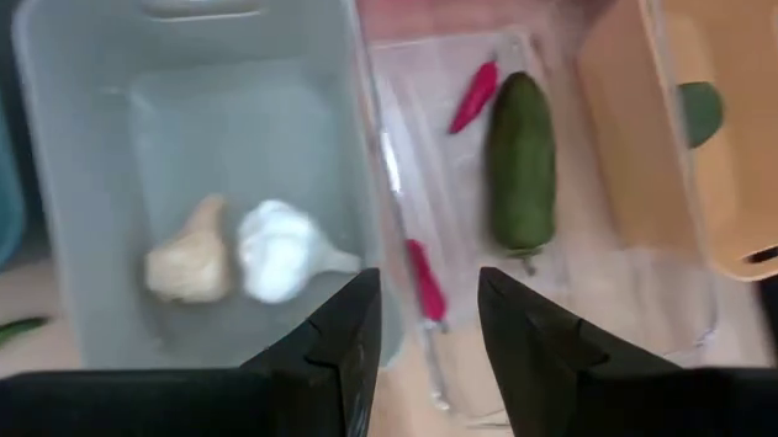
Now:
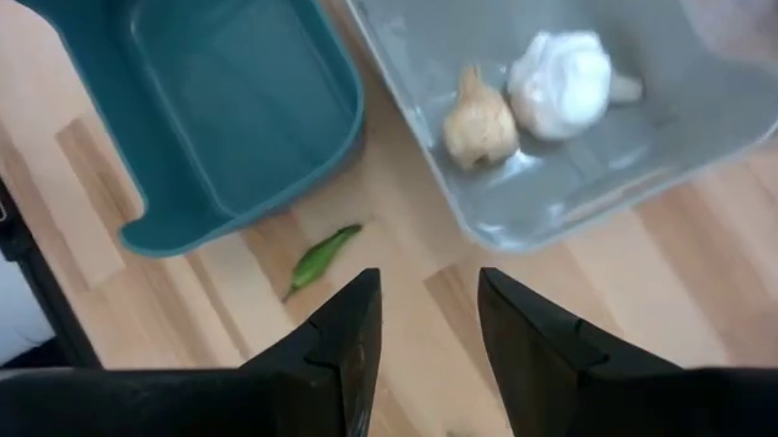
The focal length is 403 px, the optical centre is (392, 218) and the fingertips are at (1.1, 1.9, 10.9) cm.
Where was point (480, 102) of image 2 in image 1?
[191, 246]
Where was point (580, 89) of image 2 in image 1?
[273, 271]
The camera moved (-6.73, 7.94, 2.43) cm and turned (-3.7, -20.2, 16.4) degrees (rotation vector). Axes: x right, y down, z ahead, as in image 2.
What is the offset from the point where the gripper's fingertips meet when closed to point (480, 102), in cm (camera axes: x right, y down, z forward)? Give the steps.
Match in image 1: (191, 246)
Lens distortion: small
Without the rotation = (191, 246) rotated by (3.7, 20.2, -16.4) degrees = (357, 249)
Parallax in y = 249 − 102 = 147 px
Pixels from centre = 249 − 218 = 31 px
Depth = (focal length × move down − pixels from centre × move ahead) / parallax = (403 × 7.94 − 31 × 2.43) / 147 = (3199.82 − 75.33) / 147 = 3124.49 / 147 = 21.3 cm
Right of the camera = (x − centre x) × depth / focal length = (480 − 392) × 21.3 / 403 = 4.7 cm
Down from the camera = (y − centre y) × depth / focal length = (102 − 218) × 21.3 / 403 = -6.1 cm
From the fingertips = (right, down, depth) − fingertips = (4.7, -6.1, 21.3) − (1.1, 1.9, 10.9) = (3.6, -8.0, 10.4) cm
Between the fingers? no
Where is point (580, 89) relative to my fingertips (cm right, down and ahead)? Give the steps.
Match in image 1: (273, 271)
Lens distortion: small
Without the rotation = (273, 271) rotated by (3.7, 20.2, -16.4) degrees = (432, 254)
Parallax in y = 254 − 89 = 165 px
Pixels from centre = 254 − 218 = 36 px
Depth = (focal length × move down − pixels from centre × move ahead) / parallax = (403 × 7.94 − 36 × 2.43) / 165 = (3199.82 − 87.48) / 165 = 3112.34 / 165 = 18.9 cm
Right of the camera ≈ 8.9 cm
Down from the camera ≈ -6.1 cm
From the fingertips = (right, down, depth) − fingertips = (8.9, -6.1, 18.9) − (1.1, 1.9, 10.9) = (7.8, -8.0, 8.0) cm
Between the fingers? no
